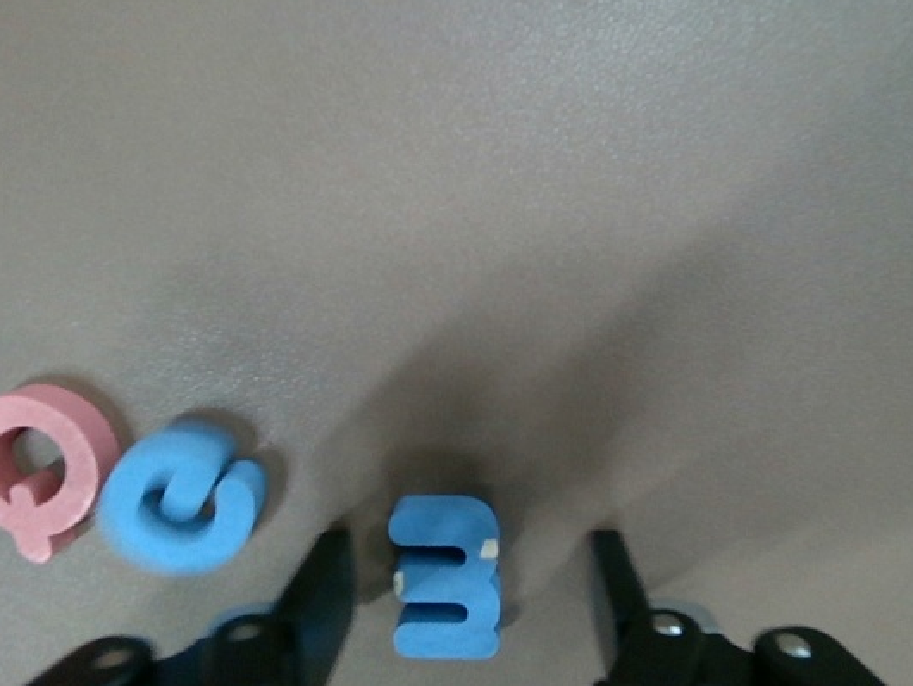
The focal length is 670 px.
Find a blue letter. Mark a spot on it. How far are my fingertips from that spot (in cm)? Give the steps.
Where the fingertips would meet: at (468, 561), depth ~ 16.4 cm
Blue letter: at (448, 574), depth ~ 14.8 cm
Forward = object depth - fingertip depth = 14.8 - 16.4 = -1.6 cm
Right of the fingertips ~ -0.3 cm
Down from the fingertips ~ -0.3 cm
Distance = sqrt(forward**2 + right**2 + down**2) = sqrt((-1.6)**2 + (-0.3)**2 + (-0.3)**2) = 1.7 cm
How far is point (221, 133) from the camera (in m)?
0.137
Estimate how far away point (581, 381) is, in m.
0.145
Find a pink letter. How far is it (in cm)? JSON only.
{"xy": [26, 464], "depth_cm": 15.1}
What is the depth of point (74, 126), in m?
0.137
